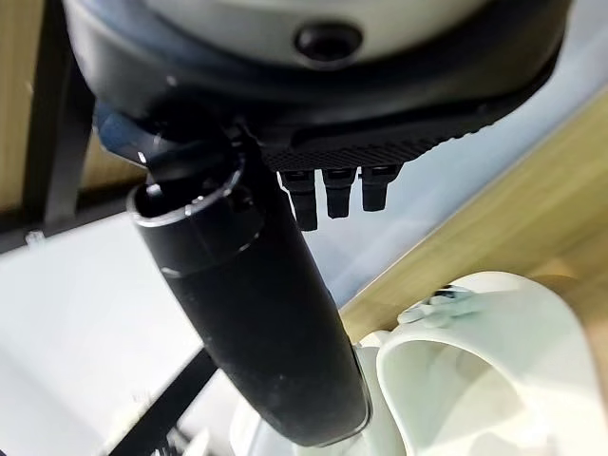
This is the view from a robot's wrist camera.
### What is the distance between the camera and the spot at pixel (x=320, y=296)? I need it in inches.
2.8 inches

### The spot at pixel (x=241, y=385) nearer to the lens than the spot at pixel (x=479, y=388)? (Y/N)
Y

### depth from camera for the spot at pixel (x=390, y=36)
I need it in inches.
1.6 inches

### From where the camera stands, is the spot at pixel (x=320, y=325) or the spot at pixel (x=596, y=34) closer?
the spot at pixel (x=320, y=325)

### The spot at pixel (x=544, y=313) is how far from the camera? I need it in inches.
6.2 inches

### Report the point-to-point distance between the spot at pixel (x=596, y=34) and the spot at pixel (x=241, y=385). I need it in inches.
10.3 inches

